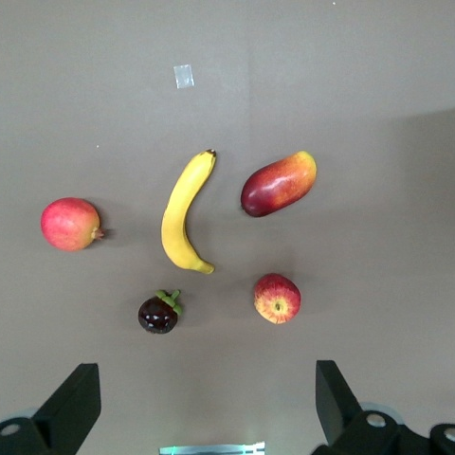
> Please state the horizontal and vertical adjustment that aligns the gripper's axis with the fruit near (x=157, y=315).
0.105 m to the left / 0.098 m down.
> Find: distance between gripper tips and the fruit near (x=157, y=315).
About 0.410 m.
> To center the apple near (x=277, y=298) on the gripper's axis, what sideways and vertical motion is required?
0.074 m to the right / 0.068 m down.
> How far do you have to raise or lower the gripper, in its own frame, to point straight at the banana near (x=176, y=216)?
0.051 m up.
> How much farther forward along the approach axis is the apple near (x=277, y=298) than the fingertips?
About 0.371 m.
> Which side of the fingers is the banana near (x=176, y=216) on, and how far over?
0.073 m to the left.
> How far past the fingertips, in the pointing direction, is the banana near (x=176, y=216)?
About 0.381 m.
